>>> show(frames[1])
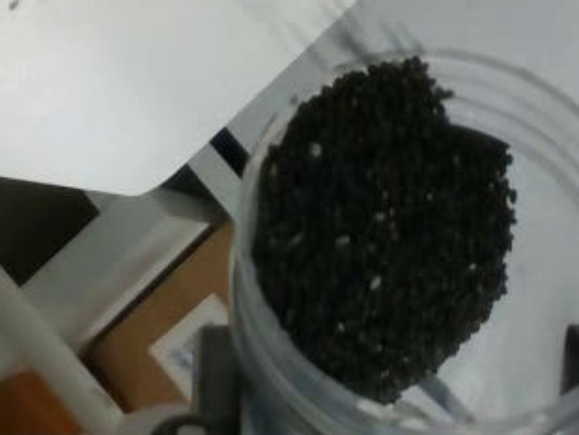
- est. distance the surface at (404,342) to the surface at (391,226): 2.0 cm
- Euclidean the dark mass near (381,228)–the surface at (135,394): 111.8 cm
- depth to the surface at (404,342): 18.9 cm
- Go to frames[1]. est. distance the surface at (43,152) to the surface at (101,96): 4.1 cm
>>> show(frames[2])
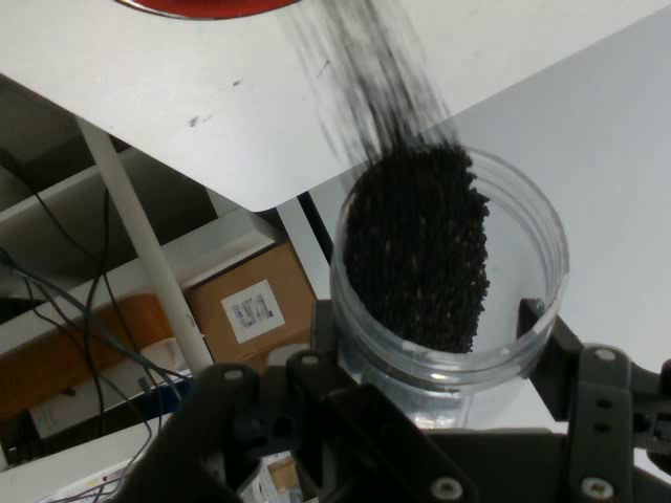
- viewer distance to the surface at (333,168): 69.3 cm
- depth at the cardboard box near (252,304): 124.2 cm
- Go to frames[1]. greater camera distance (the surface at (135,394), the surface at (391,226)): the surface at (135,394)
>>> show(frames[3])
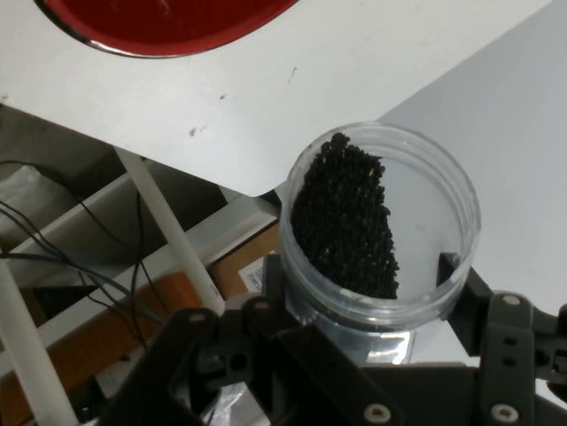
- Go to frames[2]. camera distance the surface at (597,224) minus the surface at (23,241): -37.8 cm
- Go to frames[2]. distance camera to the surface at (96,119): 39.8 cm
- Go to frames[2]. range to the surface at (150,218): 141.2 cm
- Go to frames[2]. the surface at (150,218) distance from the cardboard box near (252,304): 34.9 cm
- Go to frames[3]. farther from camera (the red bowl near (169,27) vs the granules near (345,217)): the red bowl
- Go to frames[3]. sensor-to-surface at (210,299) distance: 106.6 cm
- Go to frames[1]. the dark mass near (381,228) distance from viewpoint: 18.6 cm
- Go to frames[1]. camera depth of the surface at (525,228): 19.5 cm
